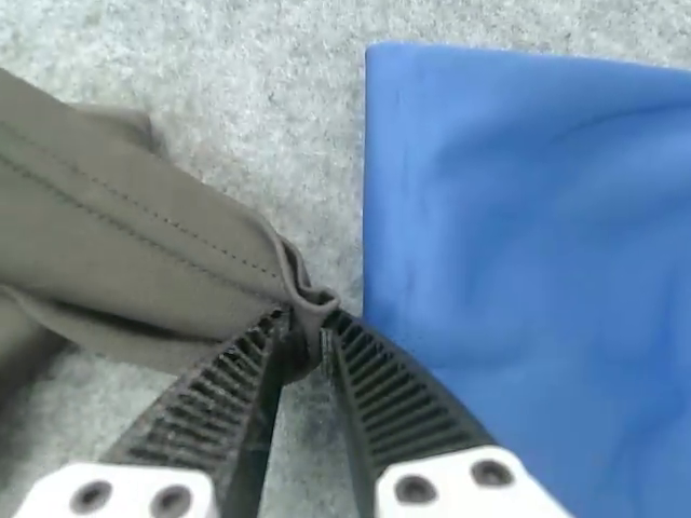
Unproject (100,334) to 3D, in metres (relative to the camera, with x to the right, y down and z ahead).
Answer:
(-0.061, 0.021, 0.125)

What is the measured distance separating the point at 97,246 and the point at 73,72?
0.194ft

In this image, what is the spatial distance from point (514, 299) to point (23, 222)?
0.407ft

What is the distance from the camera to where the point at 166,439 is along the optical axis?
0.084 meters

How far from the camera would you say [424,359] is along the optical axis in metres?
0.119

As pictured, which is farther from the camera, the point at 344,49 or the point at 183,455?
the point at 344,49

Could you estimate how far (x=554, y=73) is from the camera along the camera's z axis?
0.444 ft

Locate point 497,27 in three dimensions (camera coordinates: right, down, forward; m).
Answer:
(0.054, -0.077, 0.169)

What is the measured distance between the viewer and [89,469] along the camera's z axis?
0.246 ft

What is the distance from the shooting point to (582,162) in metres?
0.137

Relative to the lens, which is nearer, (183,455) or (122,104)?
(183,455)

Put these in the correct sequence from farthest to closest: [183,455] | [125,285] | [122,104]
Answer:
[122,104]
[125,285]
[183,455]

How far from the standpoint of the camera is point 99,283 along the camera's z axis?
4.84 inches

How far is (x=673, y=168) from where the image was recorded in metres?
0.138

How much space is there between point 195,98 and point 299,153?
3.5cm

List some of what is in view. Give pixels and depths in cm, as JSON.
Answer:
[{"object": "folded blue shirt", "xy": [518, 216], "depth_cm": 13.1}, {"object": "olive shirt", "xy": [130, 259], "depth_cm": 12.5}]

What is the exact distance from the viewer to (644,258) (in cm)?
13.6
